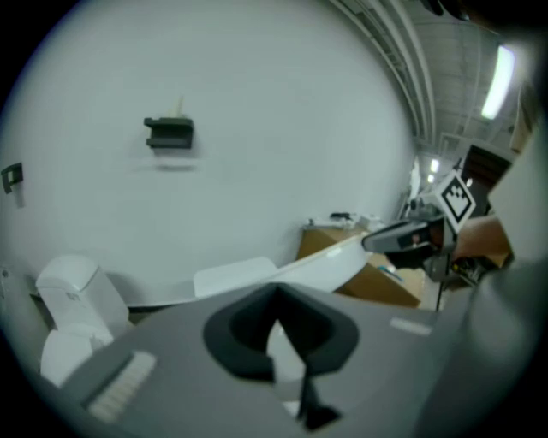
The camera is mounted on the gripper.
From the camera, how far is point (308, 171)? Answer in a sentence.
The estimated depth of point (308, 171) from the camera is 75.6 cm.
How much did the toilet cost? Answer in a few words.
Can't tell from the photo.
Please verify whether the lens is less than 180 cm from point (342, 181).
Yes.
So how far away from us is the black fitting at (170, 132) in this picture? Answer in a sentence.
The black fitting at (170, 132) has a depth from the camera of 35.4 cm.
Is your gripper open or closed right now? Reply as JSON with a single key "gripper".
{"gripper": "open"}
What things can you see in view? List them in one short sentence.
I can see a white toilet, dark holders on a white wall, cardboard boxes, a ceiling light, and another gripper with a black-and-white square marker.
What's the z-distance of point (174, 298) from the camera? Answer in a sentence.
The distance from the camera to point (174, 298) is 63.5 cm.
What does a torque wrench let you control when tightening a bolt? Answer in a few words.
How much turning force is applied.
